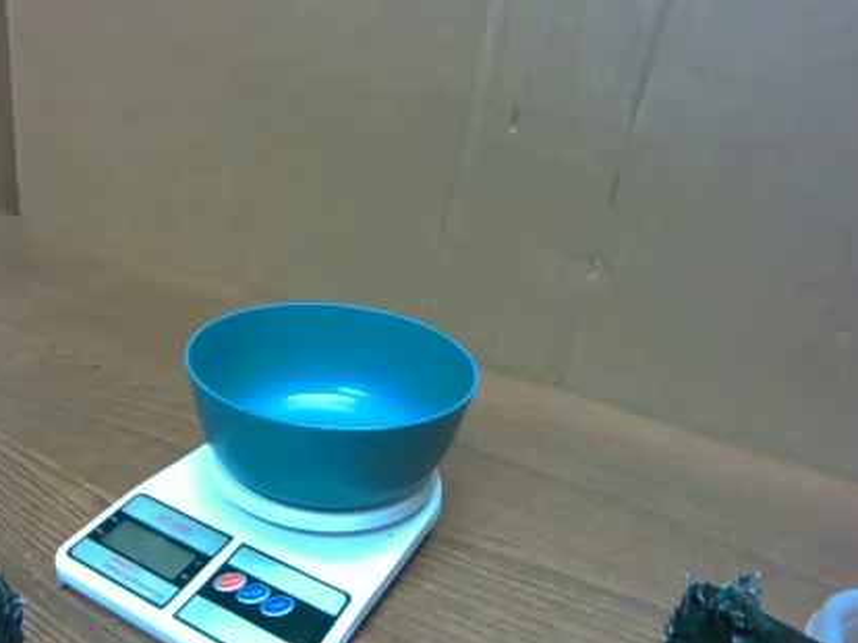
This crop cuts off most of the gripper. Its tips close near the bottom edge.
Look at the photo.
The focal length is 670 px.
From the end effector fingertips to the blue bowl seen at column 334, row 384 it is 37.2 cm.
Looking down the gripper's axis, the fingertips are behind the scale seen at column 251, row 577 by 19.1 cm.
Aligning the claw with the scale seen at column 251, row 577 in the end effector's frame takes 5.0 cm to the left and 16.3 cm down.
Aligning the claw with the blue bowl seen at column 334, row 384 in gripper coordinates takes 1.2 cm to the left and 13.1 cm down.
